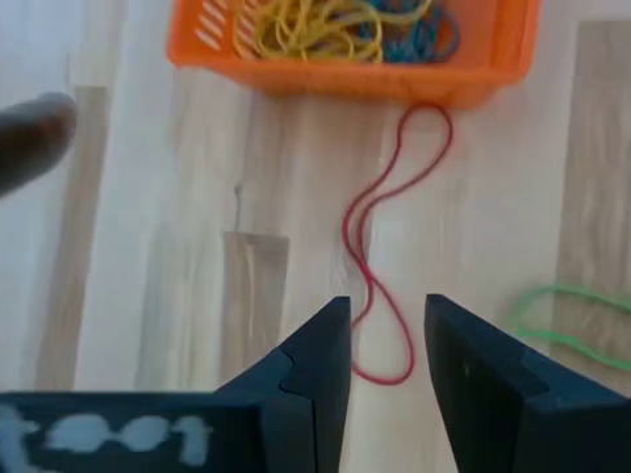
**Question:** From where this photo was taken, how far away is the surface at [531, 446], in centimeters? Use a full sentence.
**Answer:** The surface at [531, 446] is at a depth of 5.4 cm.

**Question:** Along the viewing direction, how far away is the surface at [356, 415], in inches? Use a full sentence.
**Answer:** The camera is separated from the surface at [356, 415] by 8.3 in.

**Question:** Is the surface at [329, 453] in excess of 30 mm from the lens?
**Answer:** Yes.

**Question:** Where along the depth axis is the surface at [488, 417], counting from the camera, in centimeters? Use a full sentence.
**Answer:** The camera is separated from the surface at [488, 417] by 6.7 cm.

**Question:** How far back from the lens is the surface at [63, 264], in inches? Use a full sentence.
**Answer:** In this image, the depth of the surface at [63, 264] is roughly 11.0 in.

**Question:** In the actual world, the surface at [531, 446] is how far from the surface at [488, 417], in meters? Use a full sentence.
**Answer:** As the crow flies, the surface at [531, 446] to the surface at [488, 417] is 0.013 m.

